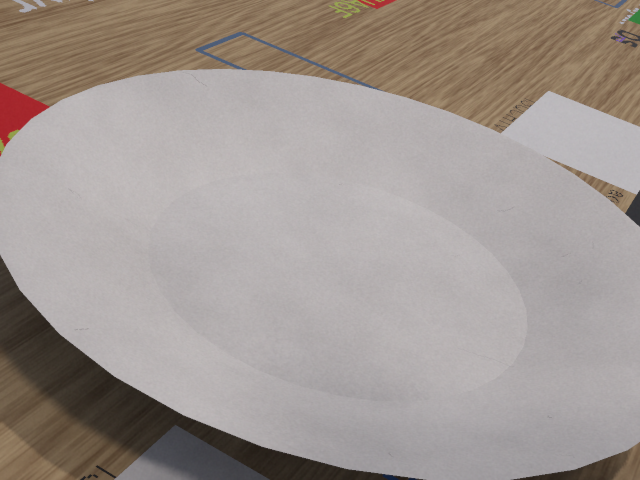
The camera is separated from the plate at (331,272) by 271 millimetres.
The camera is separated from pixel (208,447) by 211 millimetres.
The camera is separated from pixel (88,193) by 263 millimetres.
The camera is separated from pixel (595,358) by 250 millimetres.
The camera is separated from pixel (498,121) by 399 millimetres.
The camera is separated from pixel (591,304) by 273 millimetres.
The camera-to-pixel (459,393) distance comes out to 239 millimetres.
